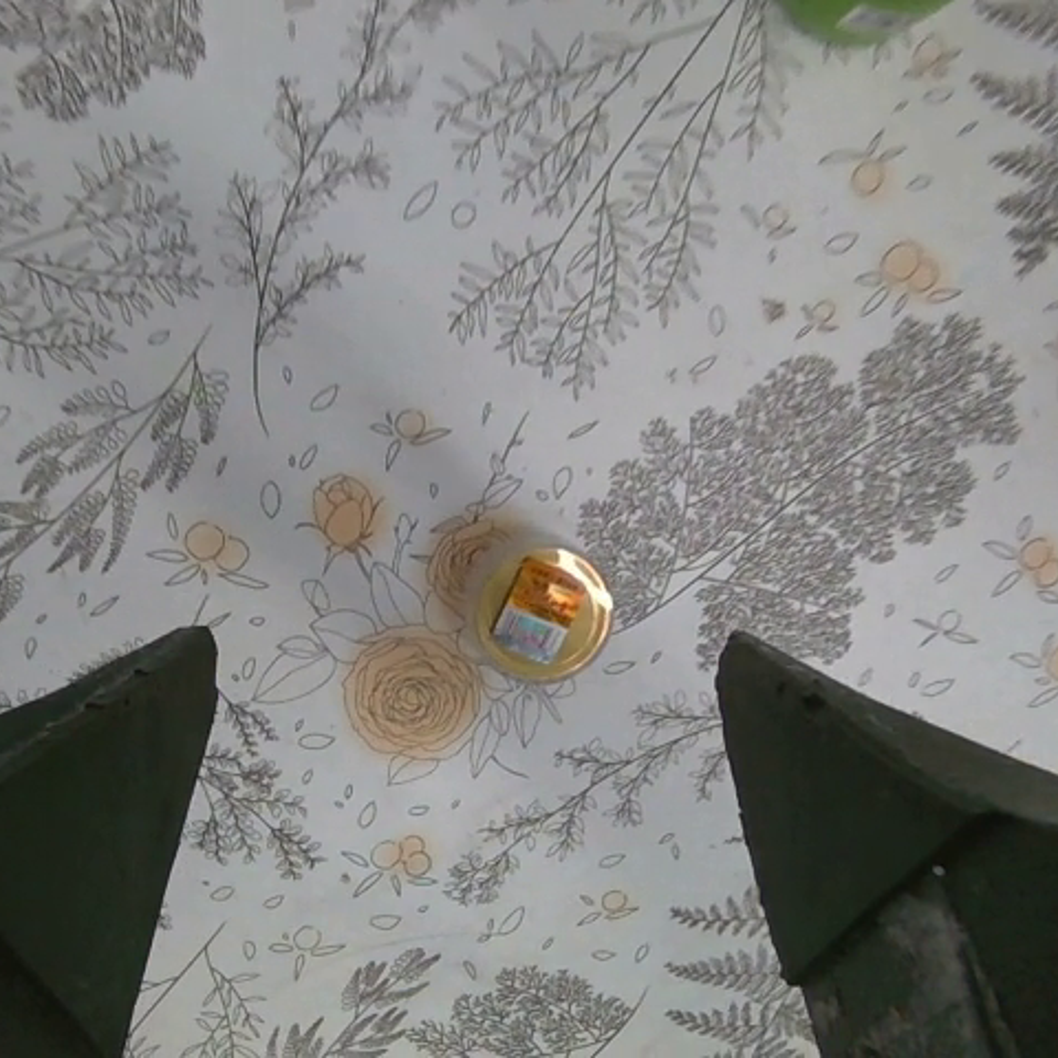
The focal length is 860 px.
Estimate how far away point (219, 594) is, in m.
0.236
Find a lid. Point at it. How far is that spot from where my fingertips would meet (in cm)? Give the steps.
Where the fingertips would meet: pixel (461, 648), depth ≈ 14.9 cm
Lid: pixel (545, 600), depth ≈ 22.8 cm
Forward = object depth - fingertip depth = 22.8 - 14.9 = 7.9 cm
Right of the fingertips ≈ 2.1 cm
Down from the fingertips ≈ -0.2 cm
Total distance = √(forward² + right² + down²) = √(7.9² + 2.1² + (-0.2)²) = 8.2 cm
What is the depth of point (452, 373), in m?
0.229
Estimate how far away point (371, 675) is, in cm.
24.4
